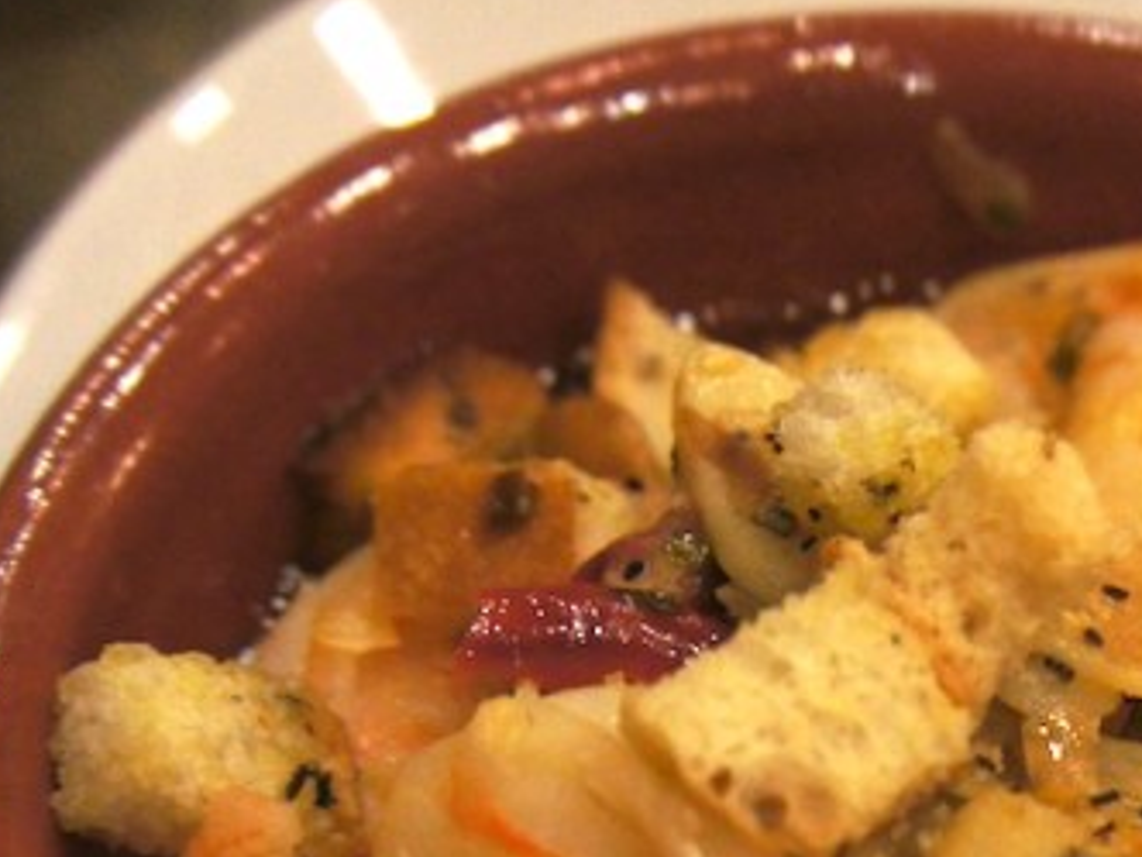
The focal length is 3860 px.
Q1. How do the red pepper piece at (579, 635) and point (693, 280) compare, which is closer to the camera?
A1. Closer: the red pepper piece at (579, 635)

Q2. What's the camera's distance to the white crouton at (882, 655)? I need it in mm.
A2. 244 mm from the camera.

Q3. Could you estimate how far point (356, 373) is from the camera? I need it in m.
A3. Roughly 0.293 m from the viewpoint.

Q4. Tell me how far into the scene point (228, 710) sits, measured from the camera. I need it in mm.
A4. Roughly 259 mm from the viewpoint.

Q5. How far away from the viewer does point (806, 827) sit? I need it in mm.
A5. The camera is 236 mm from point (806, 827).

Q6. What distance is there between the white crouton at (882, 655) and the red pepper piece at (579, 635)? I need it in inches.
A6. About 1.1 in, straight-line.

